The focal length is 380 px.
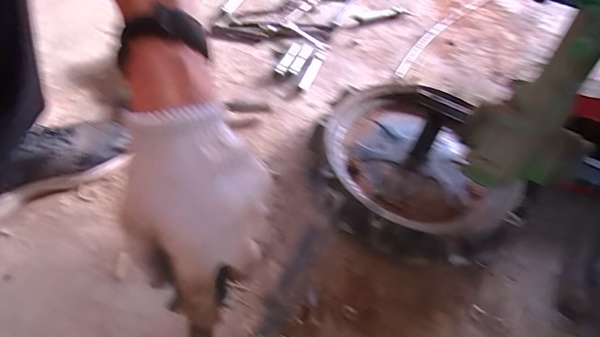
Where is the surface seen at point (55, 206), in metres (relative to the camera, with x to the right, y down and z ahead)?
(-0.376, 0.058, 0.576)

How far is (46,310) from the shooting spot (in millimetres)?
487

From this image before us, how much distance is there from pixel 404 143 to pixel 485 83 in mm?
316

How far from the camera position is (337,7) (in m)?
0.954

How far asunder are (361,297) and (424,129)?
0.334 metres

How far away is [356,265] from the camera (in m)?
0.548

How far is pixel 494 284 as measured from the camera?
55.4 cm

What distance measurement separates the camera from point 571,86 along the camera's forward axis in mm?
396

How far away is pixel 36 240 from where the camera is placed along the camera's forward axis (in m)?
0.542

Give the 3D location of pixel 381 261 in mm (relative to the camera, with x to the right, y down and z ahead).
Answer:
(120, 137, 552)

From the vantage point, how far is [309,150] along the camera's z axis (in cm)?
64.9

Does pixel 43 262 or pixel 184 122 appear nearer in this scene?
pixel 184 122

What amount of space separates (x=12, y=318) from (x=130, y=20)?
0.427 metres

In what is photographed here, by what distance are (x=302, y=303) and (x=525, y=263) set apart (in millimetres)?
351

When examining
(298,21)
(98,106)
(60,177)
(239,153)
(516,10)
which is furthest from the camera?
(516,10)

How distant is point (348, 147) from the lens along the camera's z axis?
64.0cm

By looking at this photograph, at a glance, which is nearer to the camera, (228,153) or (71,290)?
(228,153)

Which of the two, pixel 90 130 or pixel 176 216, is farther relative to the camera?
pixel 90 130

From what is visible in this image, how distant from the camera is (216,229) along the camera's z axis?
10.64 inches

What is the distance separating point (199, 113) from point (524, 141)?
0.388 m

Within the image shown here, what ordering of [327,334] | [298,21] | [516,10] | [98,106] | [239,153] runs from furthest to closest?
1. [516,10]
2. [298,21]
3. [98,106]
4. [327,334]
5. [239,153]

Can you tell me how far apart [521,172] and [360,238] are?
0.224 m

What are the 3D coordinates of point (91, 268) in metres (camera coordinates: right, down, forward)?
(-0.292, 0.140, 0.524)
